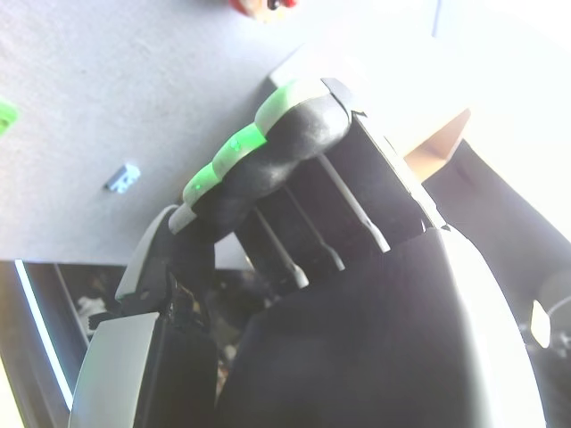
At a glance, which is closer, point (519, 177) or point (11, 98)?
point (11, 98)

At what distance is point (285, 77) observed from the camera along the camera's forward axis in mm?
314

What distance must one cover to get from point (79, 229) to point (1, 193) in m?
0.098

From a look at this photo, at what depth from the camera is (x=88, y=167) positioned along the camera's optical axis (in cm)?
28.4

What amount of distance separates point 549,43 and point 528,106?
10.5 centimetres

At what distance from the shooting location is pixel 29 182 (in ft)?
0.852

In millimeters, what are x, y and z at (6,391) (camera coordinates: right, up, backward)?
(-438, -242, -413)

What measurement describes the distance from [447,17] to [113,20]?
1.376ft

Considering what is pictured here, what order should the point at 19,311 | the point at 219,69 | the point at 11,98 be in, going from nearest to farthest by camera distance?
the point at 11,98 < the point at 219,69 < the point at 19,311

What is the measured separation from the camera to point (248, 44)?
27.8 cm

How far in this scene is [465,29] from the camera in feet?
1.319

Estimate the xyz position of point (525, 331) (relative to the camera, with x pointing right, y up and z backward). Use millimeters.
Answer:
(351, -165, -462)

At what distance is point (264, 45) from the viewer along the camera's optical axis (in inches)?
11.36

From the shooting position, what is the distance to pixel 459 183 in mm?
628

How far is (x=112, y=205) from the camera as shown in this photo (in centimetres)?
34.5

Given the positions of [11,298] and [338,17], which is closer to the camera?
[338,17]

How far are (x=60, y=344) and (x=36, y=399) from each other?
10.3 cm

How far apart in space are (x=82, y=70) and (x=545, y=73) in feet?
1.643

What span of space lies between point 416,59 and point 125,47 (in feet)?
0.824

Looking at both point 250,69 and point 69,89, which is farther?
point 250,69

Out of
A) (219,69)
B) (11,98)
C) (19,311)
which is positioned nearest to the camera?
(11,98)

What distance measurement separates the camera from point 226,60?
27.8 cm

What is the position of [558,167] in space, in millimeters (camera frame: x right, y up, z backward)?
(398, 95, -456)
